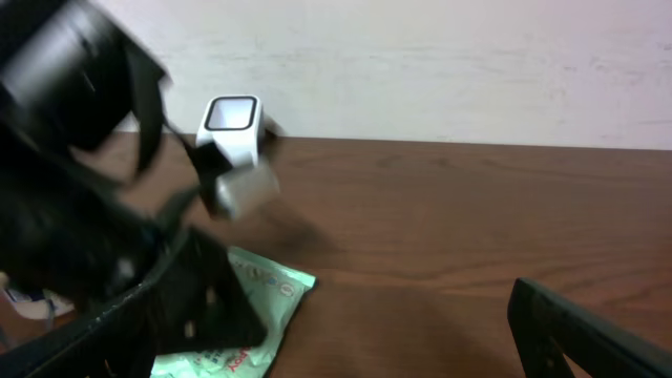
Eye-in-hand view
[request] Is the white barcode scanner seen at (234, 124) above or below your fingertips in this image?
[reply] Above
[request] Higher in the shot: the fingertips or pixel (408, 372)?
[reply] The fingertips
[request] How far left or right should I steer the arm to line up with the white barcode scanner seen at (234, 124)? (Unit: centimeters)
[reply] 15 centimeters to the left
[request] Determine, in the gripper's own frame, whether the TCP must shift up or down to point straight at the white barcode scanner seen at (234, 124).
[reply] Down
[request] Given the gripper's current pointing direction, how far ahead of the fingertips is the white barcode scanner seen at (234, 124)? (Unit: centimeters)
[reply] Roughly 42 centimeters
